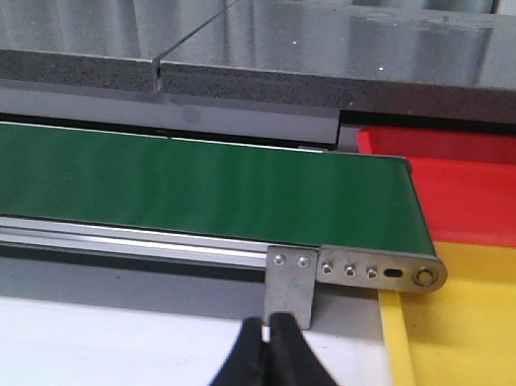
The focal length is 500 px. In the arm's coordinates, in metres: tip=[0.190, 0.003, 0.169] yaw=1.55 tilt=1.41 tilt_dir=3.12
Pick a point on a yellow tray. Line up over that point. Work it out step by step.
Yellow tray: at (491, 363)
Where the gripper would land: below the picture
Gap right in the picture ≈ 0.149 m
Gap up in the picture ≈ 0.157 m
Picture right, in the arm's axes = (cos(yaw), sin(yaw)) = (cos(1.55), sin(1.55)) = (0.021, 1.000)
Picture up, in the arm's axes = (-sin(yaw), cos(yaw)) = (-1.000, 0.021)
Move = gap right × picture right + gap up × picture up = 0.149 × (0.021, 1.000) + 0.157 × (-1.000, 0.021) = (-0.154, 0.152) m
Target = tip + move = (0.190, 0.003) + (-0.154, 0.152) = (0.036, 0.155) m
Length of the move = √((-0.154)² + 0.152²) = 0.216 m
Lined up before the move (within 0.02 m)? 0.216 ≥ 0.02, so no
